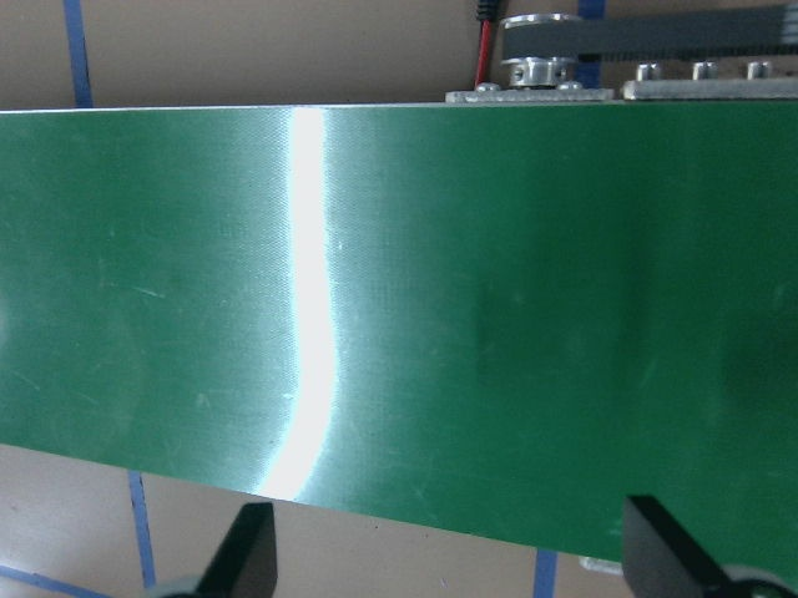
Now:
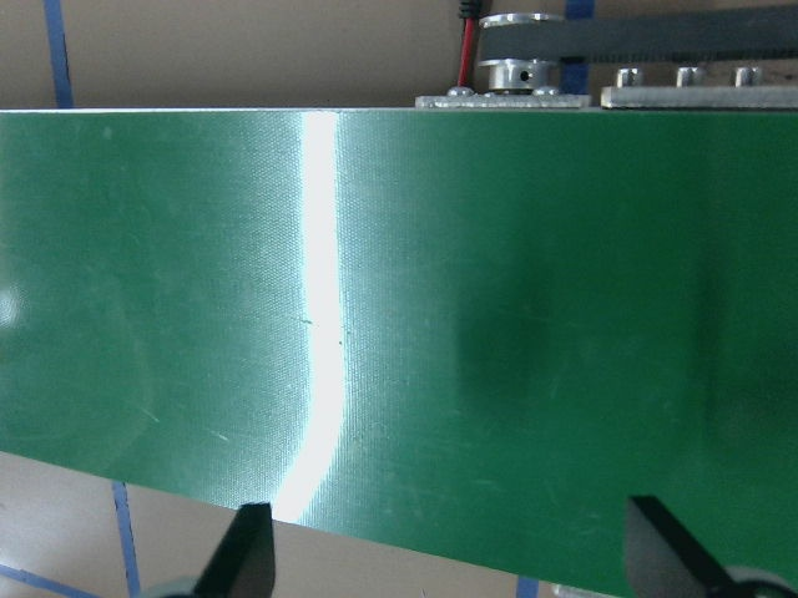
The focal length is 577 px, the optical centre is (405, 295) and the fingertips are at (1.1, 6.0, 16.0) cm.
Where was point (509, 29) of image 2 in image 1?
[529, 29]
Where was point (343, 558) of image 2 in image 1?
[353, 545]
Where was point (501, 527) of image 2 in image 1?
[511, 502]
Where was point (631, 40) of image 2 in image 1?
[647, 38]
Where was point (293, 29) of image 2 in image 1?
[313, 31]
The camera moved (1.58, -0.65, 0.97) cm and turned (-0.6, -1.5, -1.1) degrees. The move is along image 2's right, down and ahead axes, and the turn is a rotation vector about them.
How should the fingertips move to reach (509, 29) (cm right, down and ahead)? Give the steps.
Match in image 1: (529, 29)
Lens distortion: small
Without the rotation = (529, 29) rotated by (0.6, 1.5, 1.1) degrees = (551, 23)
Parallax in x = 551 − 509 = 42 px
Pixels from centre = 551 − 405 = 146 px
Depth = (focal length × move right − pixels from centre × move ahead) ÷ parallax = (577 × 1.58 − 146 × 0.97) ÷ 42 = (911.66 − 141.62) ÷ 42 = 770.04 ÷ 42 = 18.3 cm
Right of the camera = (x − centre x) × depth ÷ focal length = (509 − 405) × 18.3 ÷ 577 = 3.3 cm
Down from the camera = (y − centre y) × depth ÷ focal length = (29 − 295) × 18.3 ÷ 577 = -8.4 cm
Offset = (right, down, depth) − fingertips = (3.3, -8.4, 18.3) − (1.1, 6.0, 16.0) = (2.2, -14.4, 2.3) cm
Would closing now pinch that exact spot? no
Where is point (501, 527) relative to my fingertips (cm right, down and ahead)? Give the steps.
Match in image 1: (511, 502)
Lens distortion: small
Without the rotation = (511, 502) rotated by (0.6, 1.5, 1.1) degrees = (522, 498)
Parallax in y = 498 − 527 = -29 px
Pixels from centre = 498 − 295 = 203 px
Depth = (focal length × move down − pixels from centre × move ahead) ÷ parallax = (577 × (-0.65) − 203 × 0.97) ÷ (-29) = (-375.05 − 196.91) ÷ (-29) = -571.96 ÷ (-29) = 19.7 cm
Right of the camera = (x − centre x) × depth ÷ focal length = (501 − 405) × 19.7 ÷ 577 = 3.3 cm
Down from the camera = (y − centre y) × depth ÷ focal length = (527 − 295) × 19.7 ÷ 577 = 7.9 cm
Offset = (right, down, depth) − fingertips = (3.3, 7.9, 19.7) − (1.1, 6.0, 16.0) = (2.2, 1.9, 3.7) cm
Would closing now pinch that exact spot? no
